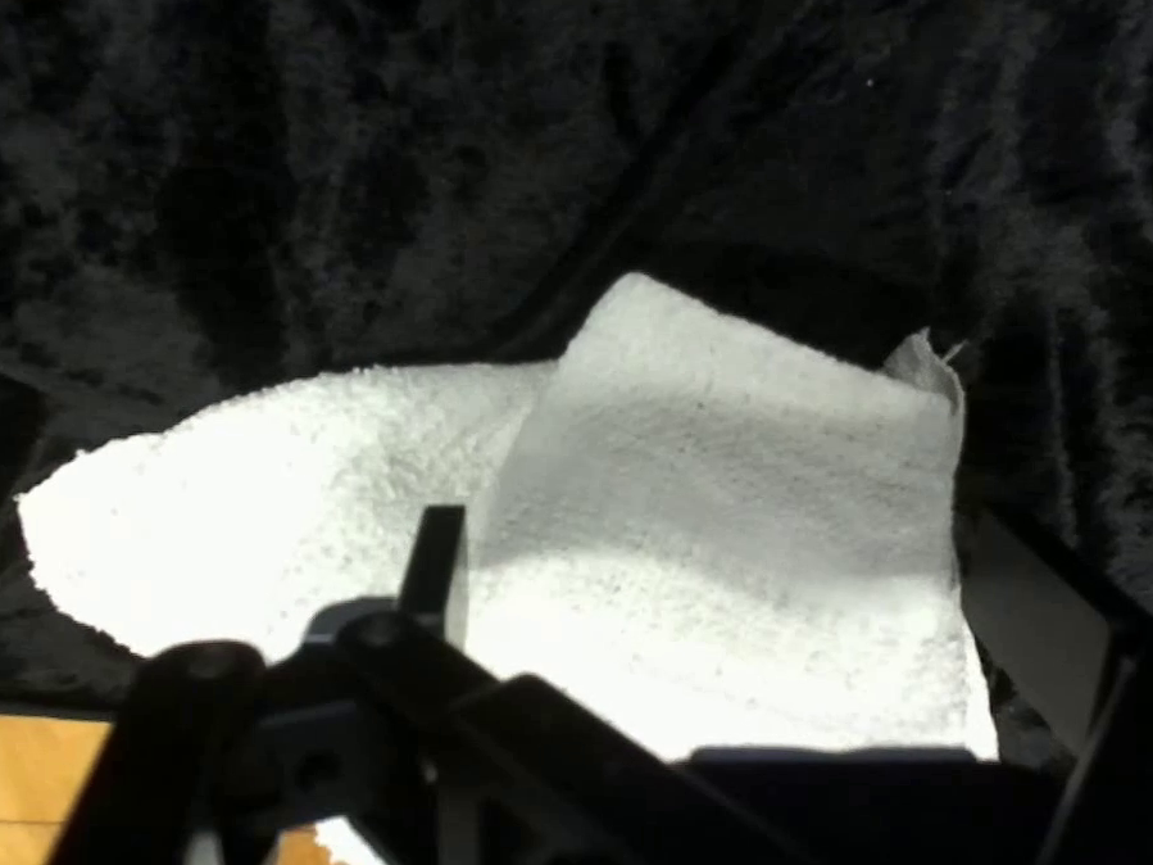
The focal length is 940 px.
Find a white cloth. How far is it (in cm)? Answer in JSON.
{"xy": [698, 471], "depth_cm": 16.7}
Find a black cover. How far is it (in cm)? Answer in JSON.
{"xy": [139, 179], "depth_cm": 18.4}
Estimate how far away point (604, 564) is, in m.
0.174
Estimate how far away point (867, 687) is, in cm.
17.1
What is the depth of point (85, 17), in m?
0.168
